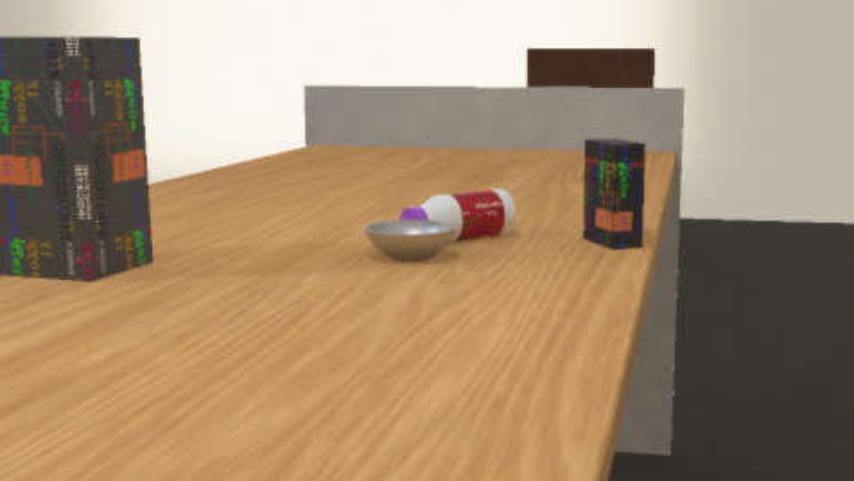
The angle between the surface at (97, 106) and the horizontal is 90 deg.
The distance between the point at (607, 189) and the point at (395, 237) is 22.4 cm.
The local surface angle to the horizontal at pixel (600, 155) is 90 deg.
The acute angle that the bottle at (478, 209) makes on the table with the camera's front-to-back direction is 54 deg.
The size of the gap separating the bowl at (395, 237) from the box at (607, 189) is 15.5 cm.
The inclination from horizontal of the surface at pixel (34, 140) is 90 deg.
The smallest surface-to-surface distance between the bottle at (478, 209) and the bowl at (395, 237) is 0.6 cm.
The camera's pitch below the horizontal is 10 deg.
